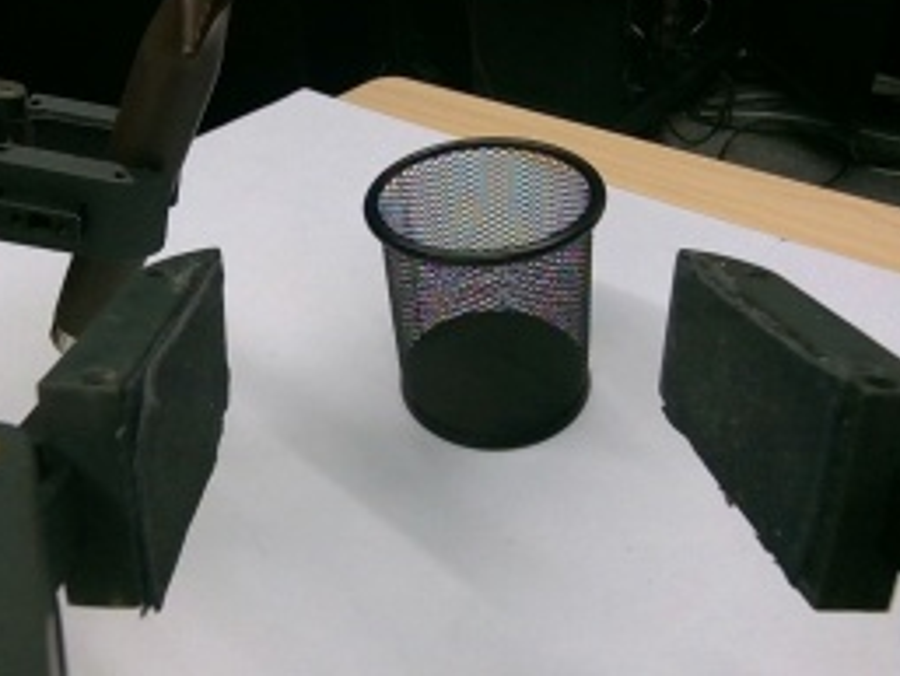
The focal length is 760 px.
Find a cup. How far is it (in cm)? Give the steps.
Location: (488, 204)
Opposite edges: (485, 138), (485, 446)
Size in the image = 446 - 138 = 308 px
Real size ≈ 12.7 cm
Distance = focal length × real size / size in the image = 760 × 12.7 / 308 = 31.3 cm
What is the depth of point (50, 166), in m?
0.171
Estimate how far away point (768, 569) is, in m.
0.253
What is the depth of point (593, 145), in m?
0.550
